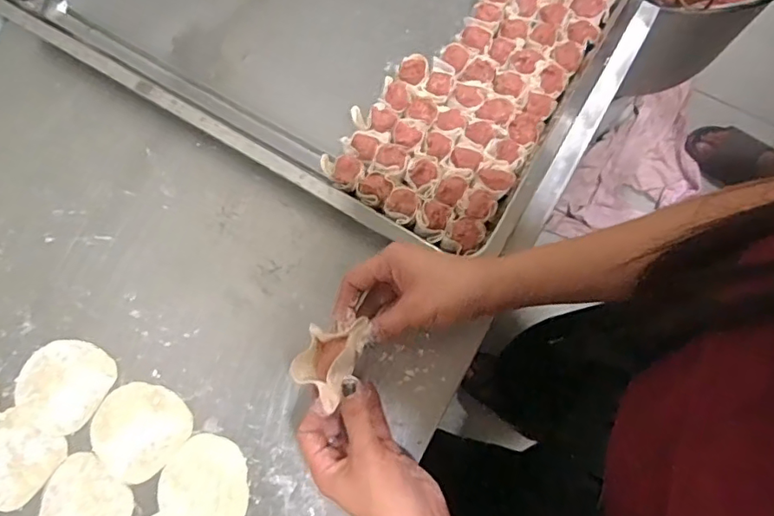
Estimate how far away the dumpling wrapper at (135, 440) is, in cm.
47.3
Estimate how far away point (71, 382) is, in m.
0.483
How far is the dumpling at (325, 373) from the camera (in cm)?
41.0
